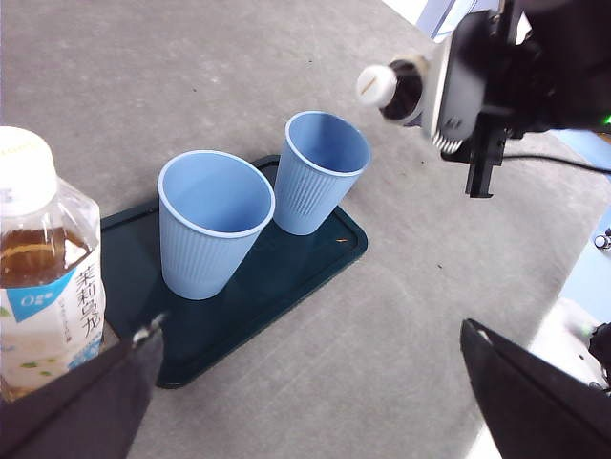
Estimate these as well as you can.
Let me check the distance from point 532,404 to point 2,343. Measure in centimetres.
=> Best guess: 22.1 cm.
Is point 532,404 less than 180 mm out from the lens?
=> yes
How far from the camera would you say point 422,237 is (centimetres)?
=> I'd say 53.7 cm.
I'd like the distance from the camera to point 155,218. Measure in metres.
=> The camera is 0.412 m from point 155,218.
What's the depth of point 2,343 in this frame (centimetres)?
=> Somewhere near 20.2 cm.
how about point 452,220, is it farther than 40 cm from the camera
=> yes
